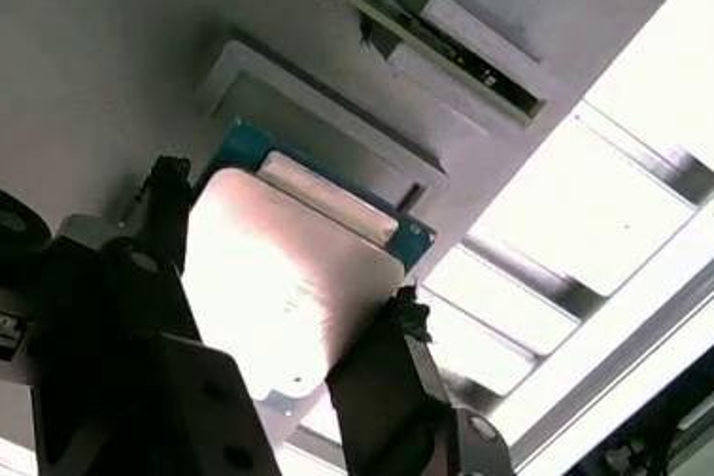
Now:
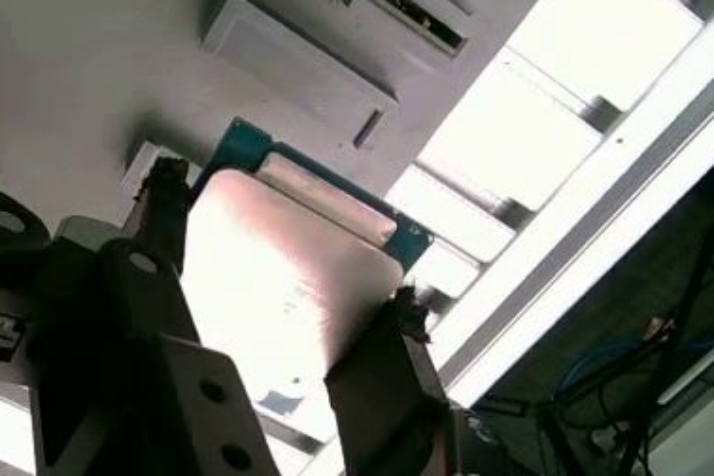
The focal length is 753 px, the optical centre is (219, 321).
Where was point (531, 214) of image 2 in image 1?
[601, 300]
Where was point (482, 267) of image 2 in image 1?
[537, 360]
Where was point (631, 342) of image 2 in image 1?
hidden
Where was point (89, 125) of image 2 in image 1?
[51, 197]
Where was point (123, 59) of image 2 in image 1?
[92, 117]
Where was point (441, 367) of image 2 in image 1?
hidden
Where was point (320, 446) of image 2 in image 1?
out of view
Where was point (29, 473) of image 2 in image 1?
out of view
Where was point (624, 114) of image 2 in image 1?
out of view
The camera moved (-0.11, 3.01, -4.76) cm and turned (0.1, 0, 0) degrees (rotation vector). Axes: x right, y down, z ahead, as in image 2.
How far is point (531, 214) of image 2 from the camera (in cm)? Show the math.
In image 1: (601, 300)
Lens distortion: small
Without the rotation = (601, 300) rotated by (-0.1, 0, 0) degrees = (601, 301)
Shift in y = 301 - 214 = 87 px
Pixels from centre = 301 - 321 = -20 px
Depth = (focal length * move down - pixels from centre * move ahead) / shift = (753 * 3.01 - (-20) * (-4.76)) / 87 = (2266.53 - 95.2) / 87 = 2171.33 / 87 = 25.0 cm
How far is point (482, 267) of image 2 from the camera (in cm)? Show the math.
In image 1: (537, 360)
Lens distortion: small
Without the rotation = (537, 360) rotated by (-0.1, 0, 0) degrees = (537, 361)
Shift in y = 361 - 267 = 94 px
Pixels from centre = 361 - 321 = 40 px
Depth = (focal length * move down - pixels from centre * move ahead) / shift = (753 * 3.01 - 40 * (-4.76)) / 94 = (2266.53 - (-190.4)) / 94 = 2456.93 / 94 = 26.1 cm
